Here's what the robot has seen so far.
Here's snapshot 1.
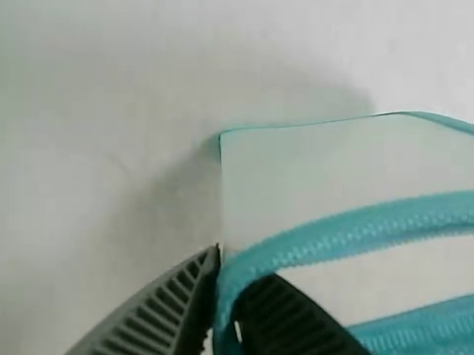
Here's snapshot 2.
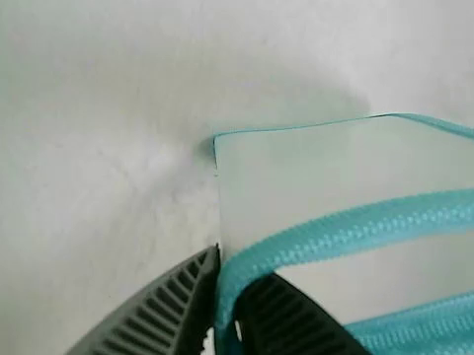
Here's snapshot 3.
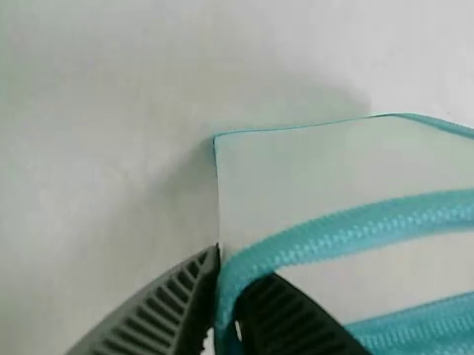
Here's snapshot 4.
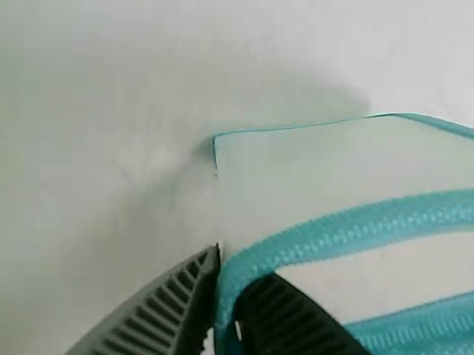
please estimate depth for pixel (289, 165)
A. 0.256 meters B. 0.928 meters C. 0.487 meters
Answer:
A
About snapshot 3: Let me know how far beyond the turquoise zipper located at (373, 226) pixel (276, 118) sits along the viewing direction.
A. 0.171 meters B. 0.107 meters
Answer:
A
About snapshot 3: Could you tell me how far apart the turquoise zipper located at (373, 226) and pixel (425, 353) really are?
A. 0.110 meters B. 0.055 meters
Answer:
B
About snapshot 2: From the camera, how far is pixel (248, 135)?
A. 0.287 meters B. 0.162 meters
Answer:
A
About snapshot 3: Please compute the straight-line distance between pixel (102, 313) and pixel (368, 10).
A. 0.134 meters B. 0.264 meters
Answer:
B
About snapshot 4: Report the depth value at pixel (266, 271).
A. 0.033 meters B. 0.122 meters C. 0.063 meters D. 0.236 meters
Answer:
B
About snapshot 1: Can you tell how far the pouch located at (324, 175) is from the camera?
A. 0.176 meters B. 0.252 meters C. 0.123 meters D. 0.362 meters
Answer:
B
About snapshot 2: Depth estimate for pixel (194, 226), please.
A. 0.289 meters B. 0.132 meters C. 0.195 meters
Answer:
A
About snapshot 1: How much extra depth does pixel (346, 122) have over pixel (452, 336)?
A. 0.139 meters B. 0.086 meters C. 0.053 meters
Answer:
A
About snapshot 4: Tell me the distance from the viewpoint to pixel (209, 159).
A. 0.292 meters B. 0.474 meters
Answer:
A
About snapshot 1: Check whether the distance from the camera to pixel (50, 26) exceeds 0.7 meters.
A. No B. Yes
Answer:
A
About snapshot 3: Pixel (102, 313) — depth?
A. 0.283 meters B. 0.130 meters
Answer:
A
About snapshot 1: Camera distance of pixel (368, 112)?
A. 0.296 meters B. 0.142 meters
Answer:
A
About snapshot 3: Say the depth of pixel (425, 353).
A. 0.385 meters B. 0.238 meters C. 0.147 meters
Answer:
C
